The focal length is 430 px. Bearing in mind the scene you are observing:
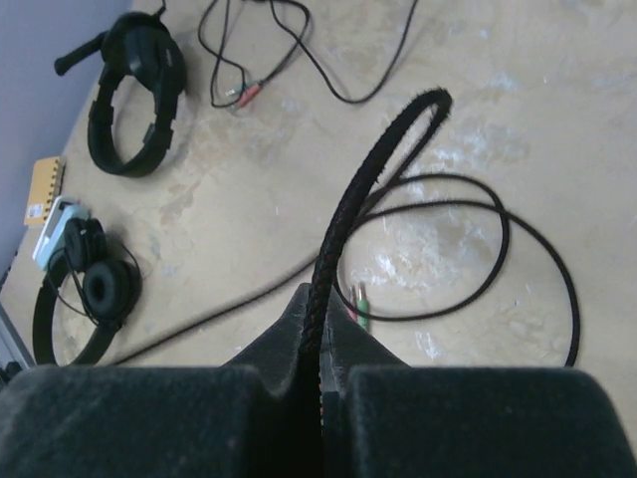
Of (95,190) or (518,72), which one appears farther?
(95,190)

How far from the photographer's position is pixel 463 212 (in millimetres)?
334

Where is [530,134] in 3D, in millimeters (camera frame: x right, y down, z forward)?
(156, -77, 318)

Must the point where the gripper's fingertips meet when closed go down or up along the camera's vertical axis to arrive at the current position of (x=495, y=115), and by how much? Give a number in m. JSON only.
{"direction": "up", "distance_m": 0.114}

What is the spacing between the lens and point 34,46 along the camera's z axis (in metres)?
0.63

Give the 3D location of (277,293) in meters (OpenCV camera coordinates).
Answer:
(-0.039, 0.052, 0.411)

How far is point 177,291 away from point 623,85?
44.4 centimetres

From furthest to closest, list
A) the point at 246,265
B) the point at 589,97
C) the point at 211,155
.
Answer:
the point at 211,155 → the point at 246,265 → the point at 589,97

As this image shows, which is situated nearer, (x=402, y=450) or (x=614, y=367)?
(x=402, y=450)

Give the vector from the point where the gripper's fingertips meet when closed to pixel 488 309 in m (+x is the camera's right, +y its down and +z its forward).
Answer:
(0.124, 0.033, 0.163)

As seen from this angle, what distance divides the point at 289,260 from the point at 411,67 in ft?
0.67

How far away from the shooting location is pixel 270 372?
0.07 metres

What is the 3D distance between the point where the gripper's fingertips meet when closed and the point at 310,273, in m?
0.25

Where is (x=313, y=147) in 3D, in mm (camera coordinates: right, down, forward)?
(-5, -88, 419)

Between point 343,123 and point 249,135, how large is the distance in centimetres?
11.4

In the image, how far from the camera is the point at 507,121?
329mm

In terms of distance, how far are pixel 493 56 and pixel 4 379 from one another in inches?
28.16

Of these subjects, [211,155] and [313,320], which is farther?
[211,155]

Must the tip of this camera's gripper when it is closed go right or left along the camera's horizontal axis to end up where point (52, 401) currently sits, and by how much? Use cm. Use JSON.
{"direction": "left", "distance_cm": 2.0}

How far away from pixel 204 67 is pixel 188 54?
0.04m

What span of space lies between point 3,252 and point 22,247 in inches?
3.30

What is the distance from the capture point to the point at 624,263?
0.28 meters

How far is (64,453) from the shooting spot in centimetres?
3.0

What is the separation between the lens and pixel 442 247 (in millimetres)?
338

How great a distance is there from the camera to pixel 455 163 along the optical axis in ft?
1.13

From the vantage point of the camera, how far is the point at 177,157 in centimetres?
52.1

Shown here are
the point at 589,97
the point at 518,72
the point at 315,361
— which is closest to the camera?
the point at 315,361
